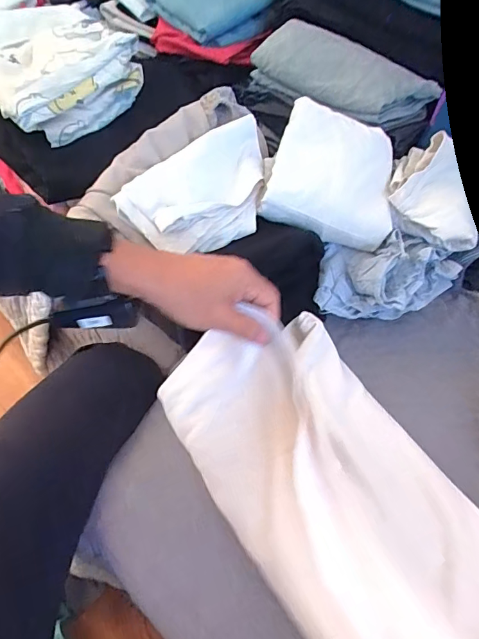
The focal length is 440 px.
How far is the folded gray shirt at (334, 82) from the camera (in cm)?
62.5
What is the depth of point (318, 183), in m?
0.52
